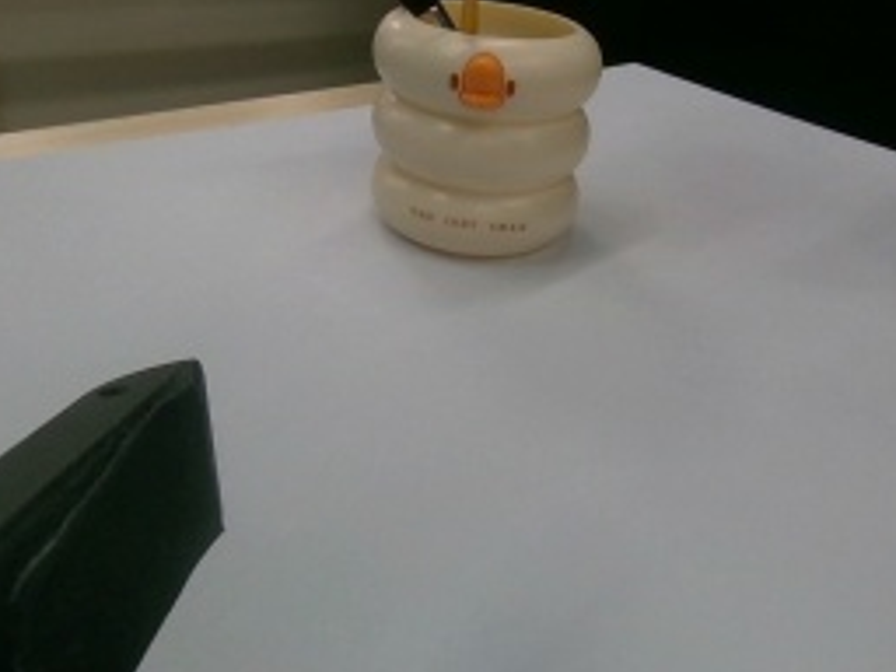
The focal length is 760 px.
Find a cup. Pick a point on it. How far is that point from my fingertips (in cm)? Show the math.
Where the fingertips would meet: pixel (565, 388), depth ≈ 11.4 cm
Cup: pixel (488, 89), depth ≈ 30.5 cm
Ahead = object depth - fingertip depth = 30.5 - 11.4 = 19.1 cm
Right of the fingertips ≈ -1.5 cm
Down from the fingertips ≈ -10.7 cm
Total distance = √(ahead² + right² + down²) = √(19.1² + (-1.5)² + (-10.7)²) = 21.9 cm
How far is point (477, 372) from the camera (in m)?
0.283
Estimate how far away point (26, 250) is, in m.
0.322
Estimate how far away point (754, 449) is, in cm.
26.3
